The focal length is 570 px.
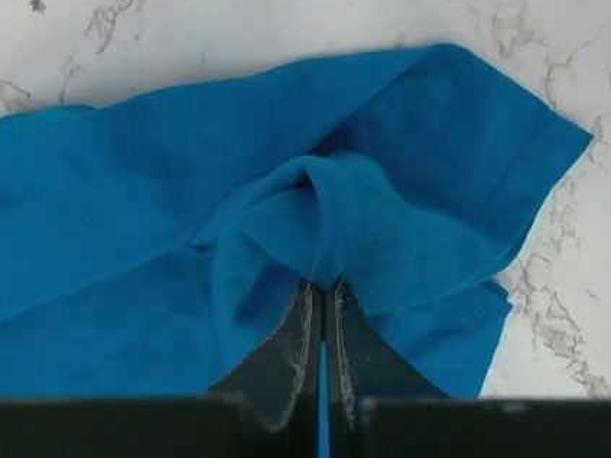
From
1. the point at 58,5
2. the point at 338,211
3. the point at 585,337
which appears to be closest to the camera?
the point at 338,211

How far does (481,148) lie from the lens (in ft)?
0.761

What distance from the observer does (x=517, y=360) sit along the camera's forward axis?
258mm

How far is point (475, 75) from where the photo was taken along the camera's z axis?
0.744ft

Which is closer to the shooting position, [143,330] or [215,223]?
[215,223]

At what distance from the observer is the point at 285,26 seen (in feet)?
0.757

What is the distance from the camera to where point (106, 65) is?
0.238 m

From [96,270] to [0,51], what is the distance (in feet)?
0.335

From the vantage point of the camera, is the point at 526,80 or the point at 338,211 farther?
the point at 526,80

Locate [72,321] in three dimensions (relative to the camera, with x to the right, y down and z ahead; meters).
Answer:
(-0.104, 0.041, 0.259)

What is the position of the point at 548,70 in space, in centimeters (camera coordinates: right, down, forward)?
(10.2, -6.6, 22.9)

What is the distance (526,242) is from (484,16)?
98mm

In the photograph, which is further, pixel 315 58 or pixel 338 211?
pixel 315 58

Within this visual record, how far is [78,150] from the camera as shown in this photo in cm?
21.8

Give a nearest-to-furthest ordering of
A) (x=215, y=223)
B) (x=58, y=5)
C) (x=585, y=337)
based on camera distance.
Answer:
1. (x=215, y=223)
2. (x=58, y=5)
3. (x=585, y=337)

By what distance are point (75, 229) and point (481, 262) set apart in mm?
164

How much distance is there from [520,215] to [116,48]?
0.183 m

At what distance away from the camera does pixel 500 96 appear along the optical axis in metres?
0.228

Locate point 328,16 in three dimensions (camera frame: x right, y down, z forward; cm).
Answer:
(1.0, -8.7, 22.9)

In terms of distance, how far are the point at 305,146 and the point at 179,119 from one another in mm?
50

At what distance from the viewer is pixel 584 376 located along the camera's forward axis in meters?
0.258

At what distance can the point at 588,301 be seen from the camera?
0.820 ft

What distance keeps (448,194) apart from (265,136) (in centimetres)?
8.0
